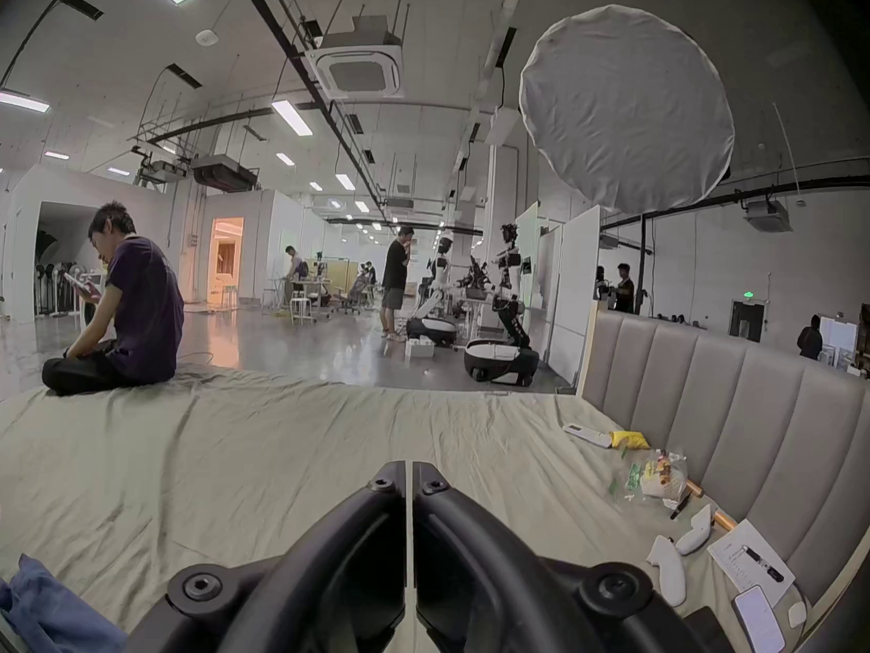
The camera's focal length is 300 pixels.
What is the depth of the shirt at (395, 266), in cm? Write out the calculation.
Actual size ≈ 71.0 cm
Edge pixels: (394, 288), (397, 240)
Size in the image = sqrt((397 - 394)^2 + (288 - 240)^2) = 48 px
Depth = focal length * actual size / size in the image = 300 * 71.0 / 48 = 443.8 cm
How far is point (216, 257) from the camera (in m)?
6.419
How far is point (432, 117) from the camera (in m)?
5.433
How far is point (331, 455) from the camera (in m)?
0.576
